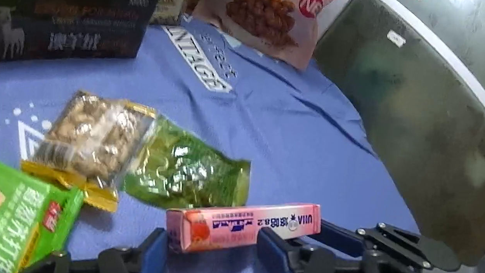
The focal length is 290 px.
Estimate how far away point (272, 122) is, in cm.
31.6
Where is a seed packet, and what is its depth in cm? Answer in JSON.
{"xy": [88, 149], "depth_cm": 15.9}
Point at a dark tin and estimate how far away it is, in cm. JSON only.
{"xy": [15, 4], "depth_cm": 15.5}
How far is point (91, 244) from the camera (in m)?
0.14
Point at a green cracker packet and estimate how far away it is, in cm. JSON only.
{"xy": [0, 219], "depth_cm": 10.5}
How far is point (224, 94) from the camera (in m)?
0.30
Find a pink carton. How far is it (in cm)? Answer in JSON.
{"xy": [194, 230], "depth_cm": 13.7}
